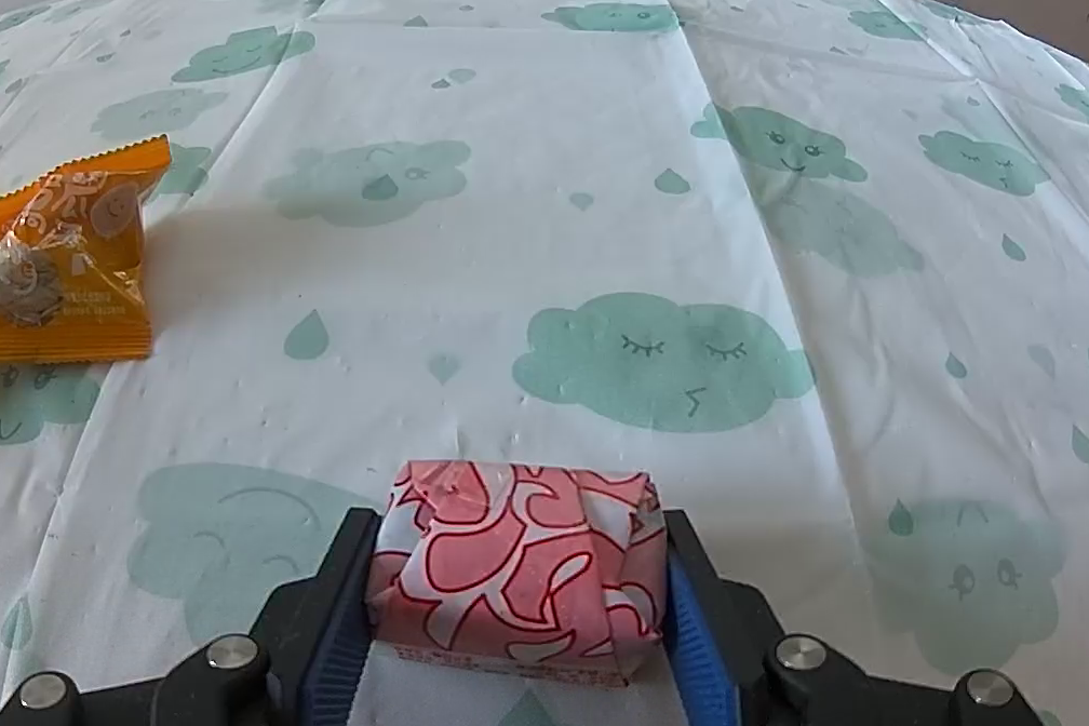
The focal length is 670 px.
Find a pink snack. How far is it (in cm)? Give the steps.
Pixel: (538, 570)
Edge pixels: (371, 562), (665, 581)
Size in pixels = √((665 − 371)² + (581 − 562)²) = 295 px
Real size ≈ 4.7 cm
Depth = focal length × real size ÷ size in pixels = 670 × 4.7 ÷ 295 = 10.7 cm
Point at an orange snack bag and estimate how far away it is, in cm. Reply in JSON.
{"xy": [58, 287], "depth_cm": 14.8}
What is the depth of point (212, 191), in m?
0.201
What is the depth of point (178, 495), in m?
0.132
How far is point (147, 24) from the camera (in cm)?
31.4
